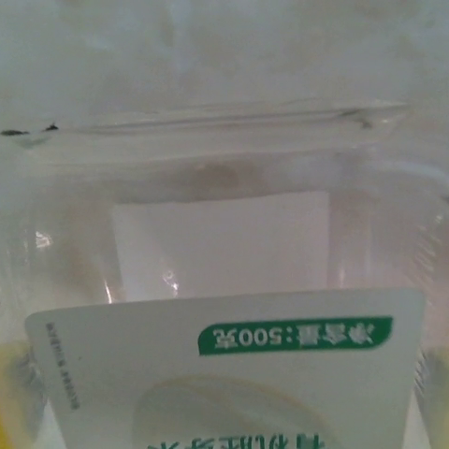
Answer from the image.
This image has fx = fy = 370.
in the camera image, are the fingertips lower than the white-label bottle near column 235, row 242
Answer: yes
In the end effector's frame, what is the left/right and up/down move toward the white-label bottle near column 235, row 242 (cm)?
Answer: right: 0.1 and up: 2.0
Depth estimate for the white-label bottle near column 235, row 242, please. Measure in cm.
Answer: 11.0
